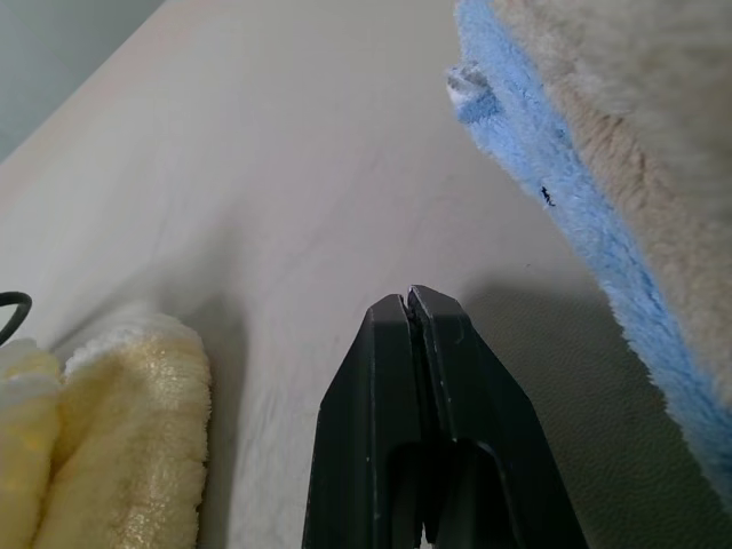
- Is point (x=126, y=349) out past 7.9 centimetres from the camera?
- Yes.
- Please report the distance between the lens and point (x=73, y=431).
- 13.5 centimetres.
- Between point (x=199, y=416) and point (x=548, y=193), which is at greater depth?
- Point (x=199, y=416).
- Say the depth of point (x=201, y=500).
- 13.6 centimetres.
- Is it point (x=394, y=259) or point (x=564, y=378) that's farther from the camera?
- Point (x=394, y=259).
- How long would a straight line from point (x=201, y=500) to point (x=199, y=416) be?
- 2.5 centimetres.
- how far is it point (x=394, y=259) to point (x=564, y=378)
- 6.0 centimetres.
